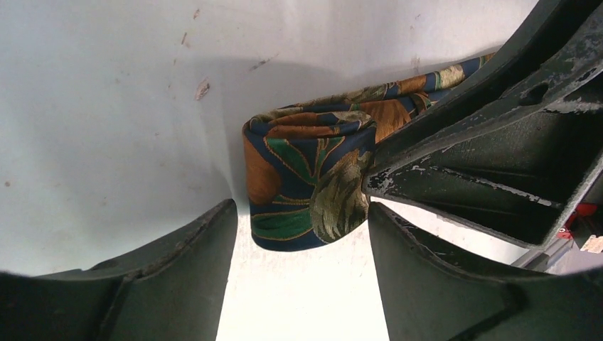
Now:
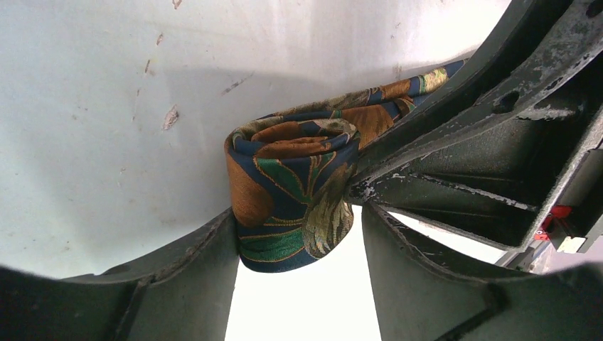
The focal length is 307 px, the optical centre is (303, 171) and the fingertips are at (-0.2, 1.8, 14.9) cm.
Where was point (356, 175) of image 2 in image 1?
[375, 166]
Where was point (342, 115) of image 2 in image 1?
[360, 108]
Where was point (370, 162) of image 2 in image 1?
[389, 154]
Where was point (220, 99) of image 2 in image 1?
[247, 75]
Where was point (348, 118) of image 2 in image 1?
[365, 111]
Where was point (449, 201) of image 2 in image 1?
[468, 196]
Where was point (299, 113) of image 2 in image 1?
[318, 105]
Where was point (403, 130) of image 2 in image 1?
[425, 122]
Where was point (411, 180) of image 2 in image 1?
[431, 172]
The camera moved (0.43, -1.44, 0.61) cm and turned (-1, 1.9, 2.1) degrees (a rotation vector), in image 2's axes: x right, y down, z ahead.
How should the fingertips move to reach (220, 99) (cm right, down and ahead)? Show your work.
In image 1: (247, 75)
Lens distortion: small
Corrected for the turn = (247, 75) rotated by (1, -1.9, -2.1) degrees = (232, 71)
Disparity in y = 71 - 99 = -28 px
Pixels from centre = 71 - 171 = -100 px
Depth = (focal length * move down - pixels from centre * move ahead) / disparity = (307 * (-1.44) - (-100) * 0.61) / (-28) = (-442.08 - (-61)) / (-28) = -381.08 / (-28) = 13.6 cm
Right of the camera = (x - centre x) * depth / focal length = (220 - 303) * 13.6 / 307 = -3.7 cm
Down from the camera = (y - centre y) * depth / focal length = (99 - 171) * 13.6 / 307 = -3.2 cm
From the fingertips = (right, down, depth) - fingertips = (-3.7, -3.2, 13.6) - (-0.2, 1.8, 14.9) = (-3.5, -5.0, -1.3) cm
Between the fingers? no
